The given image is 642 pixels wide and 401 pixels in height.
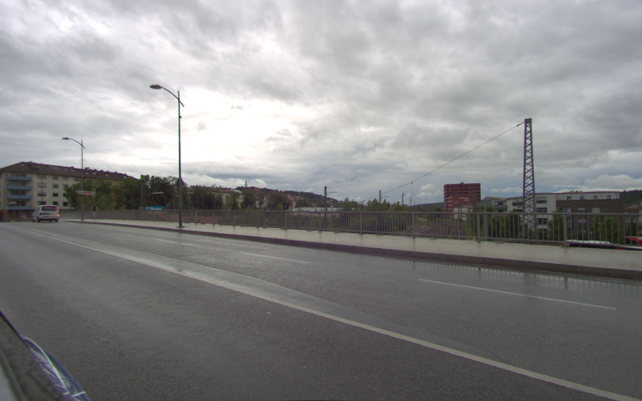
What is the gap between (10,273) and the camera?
7.47 meters

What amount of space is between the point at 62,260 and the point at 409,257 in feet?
32.1

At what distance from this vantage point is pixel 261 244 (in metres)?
14.6

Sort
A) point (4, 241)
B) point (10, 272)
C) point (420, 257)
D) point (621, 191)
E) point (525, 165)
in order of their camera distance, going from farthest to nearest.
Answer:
point (621, 191), point (525, 165), point (4, 241), point (420, 257), point (10, 272)

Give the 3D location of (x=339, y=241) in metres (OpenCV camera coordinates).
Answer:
(0.92, 1.59, 12.81)

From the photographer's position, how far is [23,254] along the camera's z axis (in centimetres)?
1036

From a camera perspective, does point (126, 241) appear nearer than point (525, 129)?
Yes

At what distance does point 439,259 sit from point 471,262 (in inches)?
34.0

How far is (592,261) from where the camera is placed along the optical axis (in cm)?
781

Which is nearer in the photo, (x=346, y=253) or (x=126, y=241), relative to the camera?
(x=346, y=253)

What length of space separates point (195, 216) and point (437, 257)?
64.3ft

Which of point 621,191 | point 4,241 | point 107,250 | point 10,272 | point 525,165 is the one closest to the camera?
point 10,272

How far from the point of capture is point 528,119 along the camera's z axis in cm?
2383

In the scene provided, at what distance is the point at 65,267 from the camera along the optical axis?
799 cm

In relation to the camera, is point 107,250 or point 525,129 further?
point 525,129

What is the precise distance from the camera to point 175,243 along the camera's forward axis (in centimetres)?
1373

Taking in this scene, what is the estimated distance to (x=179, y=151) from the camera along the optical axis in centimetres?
2134

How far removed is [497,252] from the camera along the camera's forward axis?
9227 mm

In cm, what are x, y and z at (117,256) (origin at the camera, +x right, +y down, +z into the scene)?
(-585, 164, 983)

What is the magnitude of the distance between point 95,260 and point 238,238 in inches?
285

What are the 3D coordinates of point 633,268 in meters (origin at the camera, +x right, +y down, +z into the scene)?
(6.61, 1.39, 6.95)

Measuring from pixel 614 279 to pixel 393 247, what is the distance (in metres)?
5.51

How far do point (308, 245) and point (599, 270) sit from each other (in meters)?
8.54
